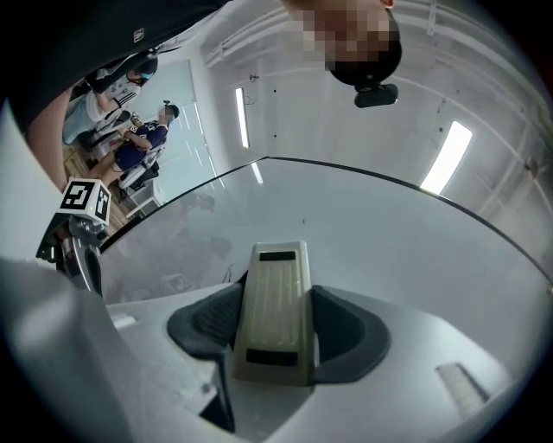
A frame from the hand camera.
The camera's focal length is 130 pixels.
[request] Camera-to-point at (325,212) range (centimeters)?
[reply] 20
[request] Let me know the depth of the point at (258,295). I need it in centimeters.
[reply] 9
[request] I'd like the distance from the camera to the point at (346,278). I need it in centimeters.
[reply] 12
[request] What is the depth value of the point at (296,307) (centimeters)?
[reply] 8
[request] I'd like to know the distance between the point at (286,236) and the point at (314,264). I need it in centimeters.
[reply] 5
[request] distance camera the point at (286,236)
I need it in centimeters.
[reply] 18
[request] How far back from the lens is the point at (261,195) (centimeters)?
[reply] 24
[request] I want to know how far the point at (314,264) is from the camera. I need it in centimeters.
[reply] 14
